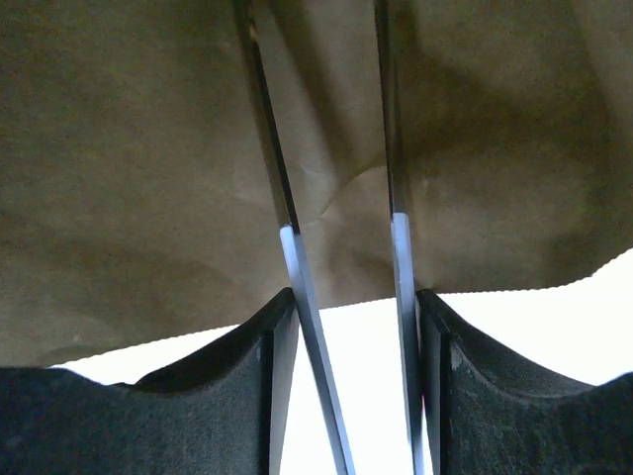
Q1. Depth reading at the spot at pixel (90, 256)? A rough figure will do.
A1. Roughly 7 in from the viewpoint.

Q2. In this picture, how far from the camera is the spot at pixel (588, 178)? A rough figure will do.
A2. It's about 6 in away.

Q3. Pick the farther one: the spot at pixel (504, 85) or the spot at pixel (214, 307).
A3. The spot at pixel (214, 307) is the farther one.

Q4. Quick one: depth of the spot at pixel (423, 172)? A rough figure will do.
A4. 6 in.

